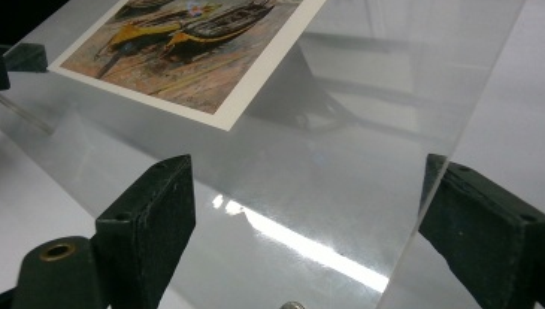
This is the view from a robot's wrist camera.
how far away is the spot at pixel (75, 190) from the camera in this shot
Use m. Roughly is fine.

0.25 m

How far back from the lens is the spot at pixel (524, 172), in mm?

140 mm

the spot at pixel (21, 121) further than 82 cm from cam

No

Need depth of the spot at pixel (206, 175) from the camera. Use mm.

211 mm

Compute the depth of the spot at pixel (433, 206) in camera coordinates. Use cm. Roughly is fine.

9 cm

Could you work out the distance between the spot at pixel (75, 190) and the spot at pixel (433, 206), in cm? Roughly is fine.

25 cm

